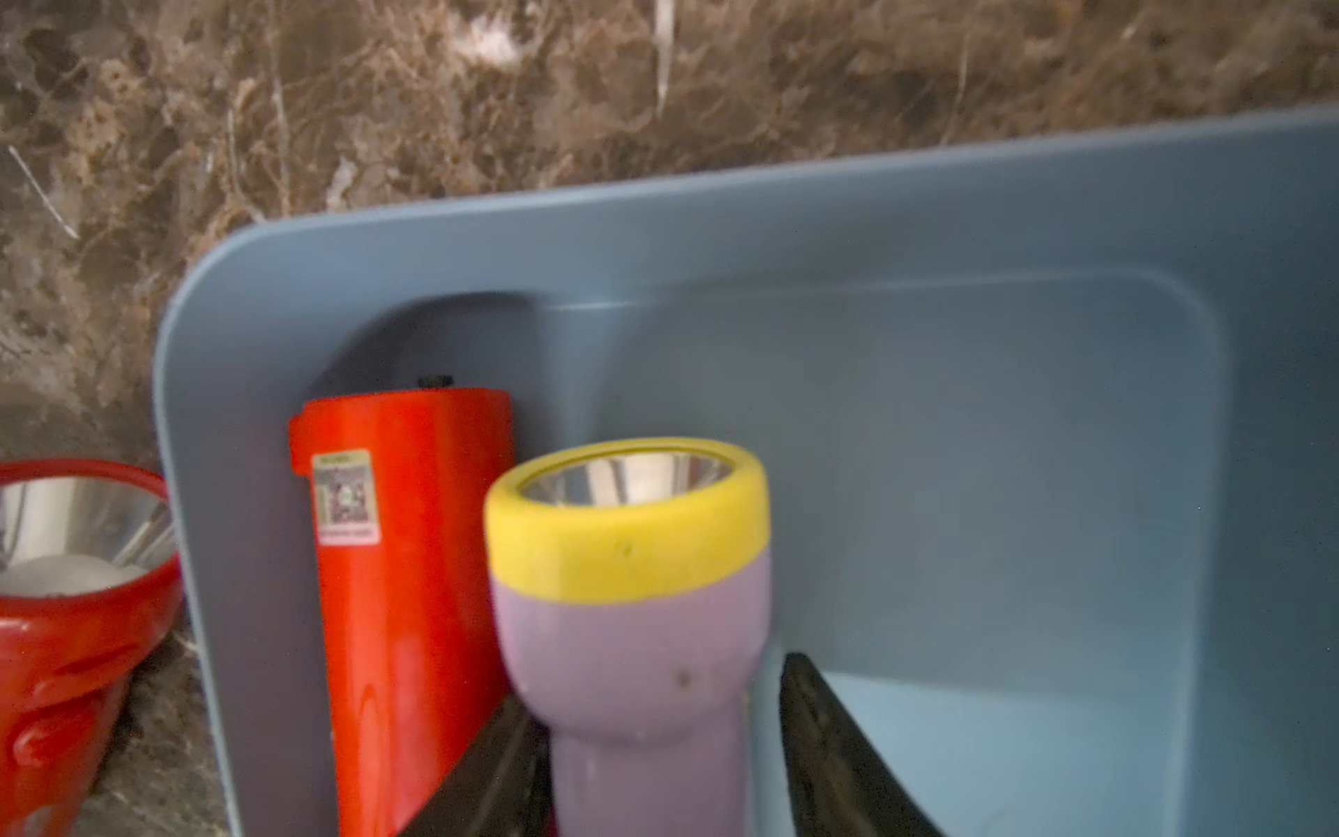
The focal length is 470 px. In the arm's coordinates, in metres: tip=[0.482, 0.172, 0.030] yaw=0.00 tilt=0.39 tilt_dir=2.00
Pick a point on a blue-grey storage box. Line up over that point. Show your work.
Blue-grey storage box: pixel (1011, 347)
Where the gripper would land: (679, 646)
Offset right in the picture ≈ 0.064 m
Offset up in the picture ≈ 0.064 m
Picture right, in the arm's axes = (cos(yaw), sin(yaw)) = (cos(0.00), sin(0.00)) = (1.000, 0.000)
Picture up, in the arm's axes = (-sin(yaw), cos(yaw)) = (0.000, 1.000)
Move = offset right × picture right + offset up × picture up = 0.064 × (1.000, 0.000) + 0.064 × (0.000, 1.000) = (0.064, 0.064) m
New position = tip + move = (0.482, 0.172) + (0.064, 0.064) = (0.546, 0.236) m
Length of the move = √(0.064² + 0.064²) = 0.091 m
Lined up before moving (within 0.02 m)? 0.091 ≥ 0.02, so no
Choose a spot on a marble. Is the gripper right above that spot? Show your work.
Marble: pixel (192, 120)
Where the gripper would land: (679, 646)
Offset right in the picture ≈ -0.119 m
Offset up in the picture ≈ 0.114 m
Picture right, in the arm's axes = (cos(yaw), sin(yaw)) = (cos(0.00), sin(0.00)) = (1.000, 0.000)
Picture up, in the arm's axes = (-sin(yaw), cos(yaw)) = (0.000, 1.000)
Move = offset right × picture right + offset up × picture up = -0.119 × (1.000, 0.000) + 0.114 × (0.000, 1.000) = (-0.119, 0.114) m
New position = tip + move = (0.482, 0.172) + (-0.119, 0.114) = (0.363, 0.286) m
Length of the move = √((-0.119)² + 0.114²) = 0.165 m
Lined up (within 0.02 m)? 0.165 ≥ 0.02, so no
